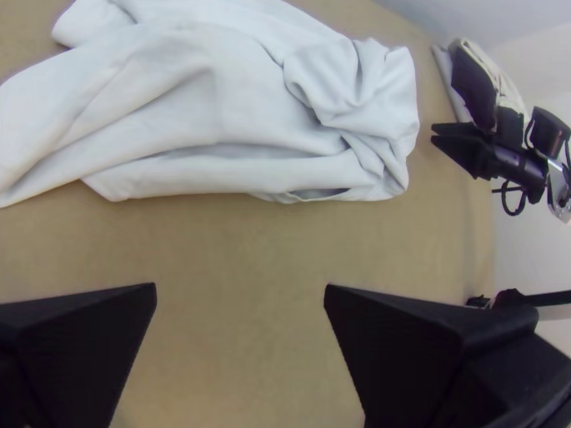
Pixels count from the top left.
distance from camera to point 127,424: 18.4 cm
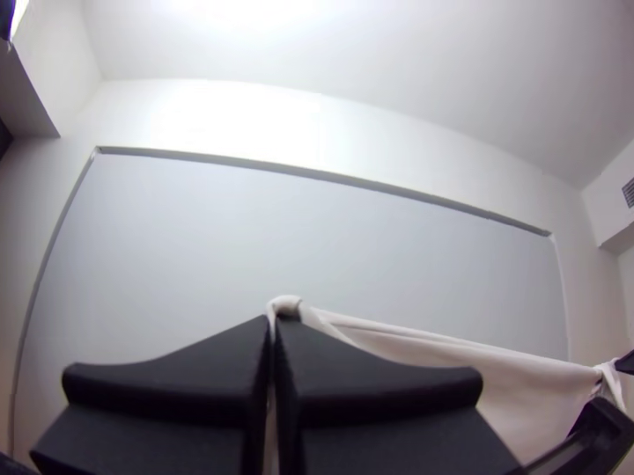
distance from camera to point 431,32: 76.8 cm
